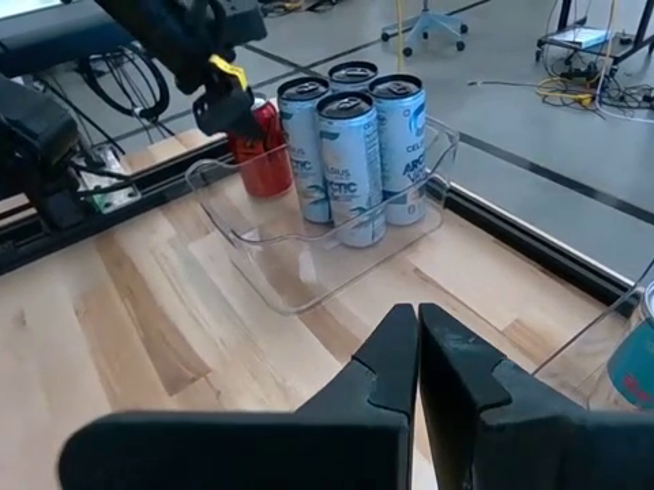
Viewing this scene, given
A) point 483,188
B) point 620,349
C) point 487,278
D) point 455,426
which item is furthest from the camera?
point 483,188

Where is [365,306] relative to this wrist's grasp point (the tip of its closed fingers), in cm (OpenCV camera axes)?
(1.8, 4.2, 32.9)

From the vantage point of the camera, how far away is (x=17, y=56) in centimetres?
80.5

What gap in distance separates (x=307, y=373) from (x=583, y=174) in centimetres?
195.0

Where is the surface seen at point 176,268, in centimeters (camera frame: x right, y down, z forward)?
(-16.8, 2.7, 52.1)

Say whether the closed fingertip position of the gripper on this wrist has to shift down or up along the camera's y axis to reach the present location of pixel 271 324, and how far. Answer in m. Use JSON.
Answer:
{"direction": "down", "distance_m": 0.059}

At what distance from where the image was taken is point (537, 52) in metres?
2.813

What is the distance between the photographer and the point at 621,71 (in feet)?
8.385

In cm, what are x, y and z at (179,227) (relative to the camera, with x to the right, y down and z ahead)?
(-18.4, -2.1, 57.9)

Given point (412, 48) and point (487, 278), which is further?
point (412, 48)

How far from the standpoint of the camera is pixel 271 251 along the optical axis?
519 millimetres

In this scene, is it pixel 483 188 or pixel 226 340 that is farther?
pixel 483 188

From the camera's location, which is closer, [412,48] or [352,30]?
[412,48]

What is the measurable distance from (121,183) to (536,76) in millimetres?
2782

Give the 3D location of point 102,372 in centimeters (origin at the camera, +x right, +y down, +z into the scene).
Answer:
(-20.4, 11.7, 42.8)

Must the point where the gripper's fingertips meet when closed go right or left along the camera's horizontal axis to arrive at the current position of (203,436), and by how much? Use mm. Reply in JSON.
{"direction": "left", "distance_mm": 31}

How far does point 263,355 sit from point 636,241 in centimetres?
165.7

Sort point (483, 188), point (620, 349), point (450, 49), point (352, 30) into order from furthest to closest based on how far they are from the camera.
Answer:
point (352, 30)
point (450, 49)
point (483, 188)
point (620, 349)

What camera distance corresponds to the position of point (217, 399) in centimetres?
38.7

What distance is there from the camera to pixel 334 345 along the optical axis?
409mm

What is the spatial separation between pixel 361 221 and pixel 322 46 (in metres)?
3.439

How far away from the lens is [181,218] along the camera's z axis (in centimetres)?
59.4

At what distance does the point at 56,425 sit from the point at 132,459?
435 millimetres

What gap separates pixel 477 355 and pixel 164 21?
436 millimetres

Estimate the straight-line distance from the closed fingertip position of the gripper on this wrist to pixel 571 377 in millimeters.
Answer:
311

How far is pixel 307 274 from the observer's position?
0.484m

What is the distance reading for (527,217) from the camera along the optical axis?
5.672ft
